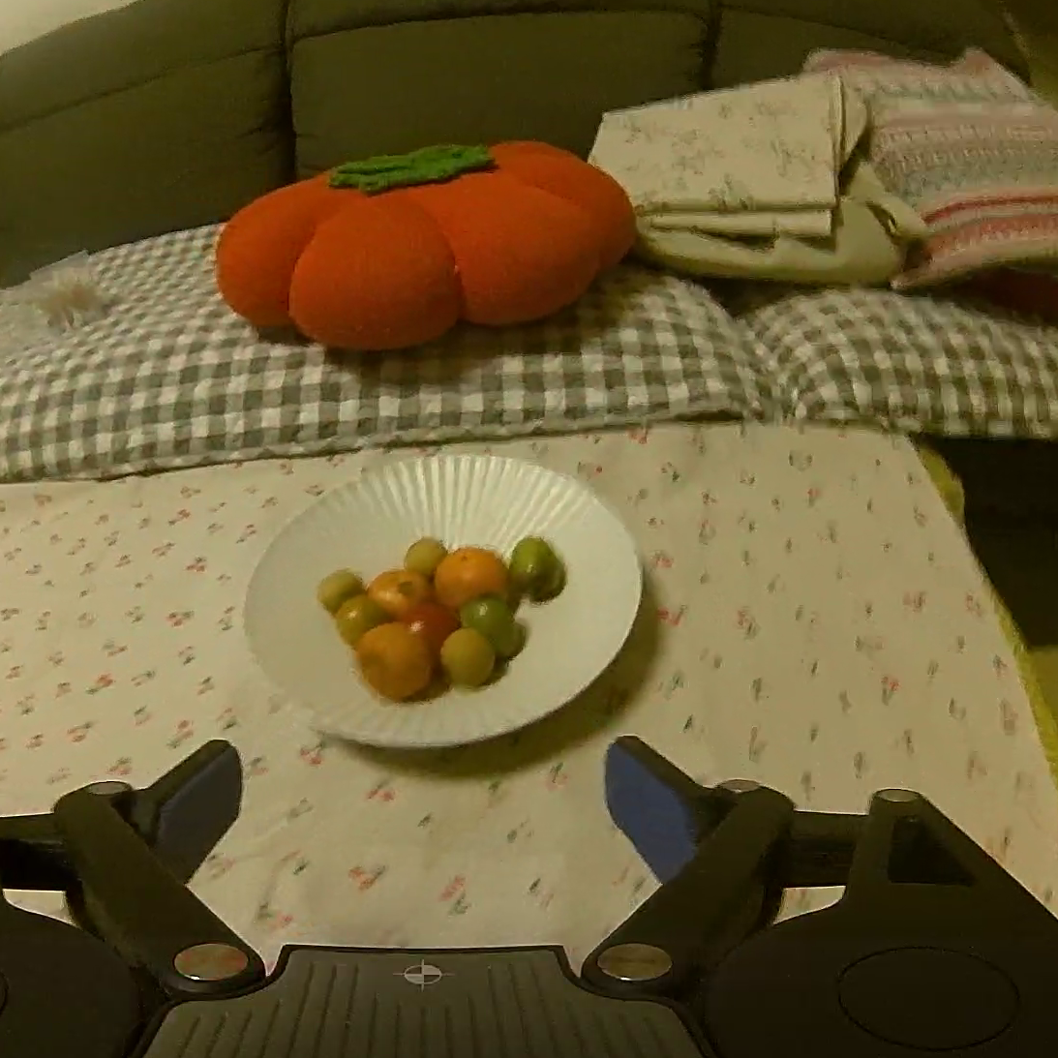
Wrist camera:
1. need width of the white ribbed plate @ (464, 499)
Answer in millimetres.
210
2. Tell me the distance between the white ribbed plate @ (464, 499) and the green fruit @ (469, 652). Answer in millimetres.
132
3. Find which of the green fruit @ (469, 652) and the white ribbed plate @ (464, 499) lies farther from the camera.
white ribbed plate
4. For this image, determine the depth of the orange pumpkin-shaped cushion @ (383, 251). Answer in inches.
19.0
